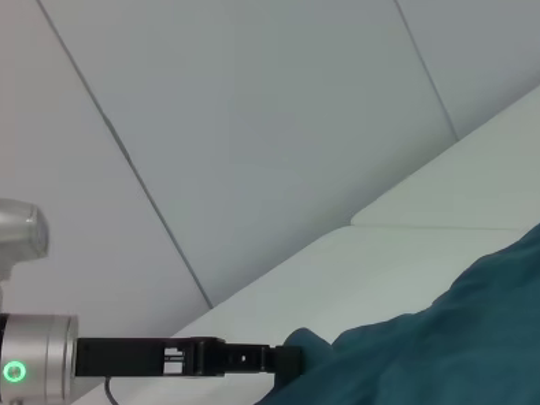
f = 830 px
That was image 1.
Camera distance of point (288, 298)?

roughly 815 millimetres

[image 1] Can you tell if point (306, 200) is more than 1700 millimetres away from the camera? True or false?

false

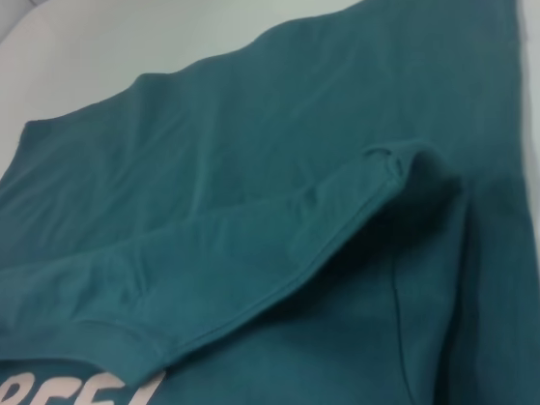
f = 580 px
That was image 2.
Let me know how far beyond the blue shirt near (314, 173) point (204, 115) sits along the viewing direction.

roughly 126 millimetres

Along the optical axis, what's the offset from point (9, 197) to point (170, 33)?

roughly 95 millimetres

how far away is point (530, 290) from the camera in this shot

roughly 240 millimetres

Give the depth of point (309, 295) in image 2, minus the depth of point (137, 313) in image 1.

-632 millimetres

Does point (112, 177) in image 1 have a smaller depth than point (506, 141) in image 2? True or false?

false

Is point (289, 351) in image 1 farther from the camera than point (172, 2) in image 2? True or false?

false

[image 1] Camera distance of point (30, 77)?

roughly 848 millimetres

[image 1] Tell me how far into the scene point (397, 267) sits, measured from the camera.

roughly 747 millimetres

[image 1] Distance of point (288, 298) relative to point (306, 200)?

roughly 202 millimetres

